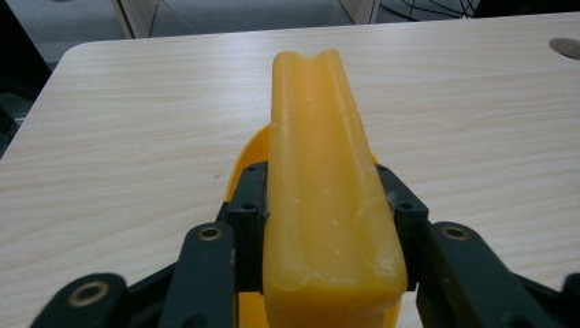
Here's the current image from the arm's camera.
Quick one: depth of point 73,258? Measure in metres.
0.171 m
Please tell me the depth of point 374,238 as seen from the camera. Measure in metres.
0.072 m
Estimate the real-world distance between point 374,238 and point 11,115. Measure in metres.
1.541 m
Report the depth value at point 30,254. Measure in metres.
0.172 m
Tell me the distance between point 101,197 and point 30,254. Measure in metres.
0.047 m
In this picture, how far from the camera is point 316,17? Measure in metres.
1.739 m
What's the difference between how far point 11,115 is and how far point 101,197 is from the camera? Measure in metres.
0.940 m
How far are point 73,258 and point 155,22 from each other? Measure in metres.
1.779 m
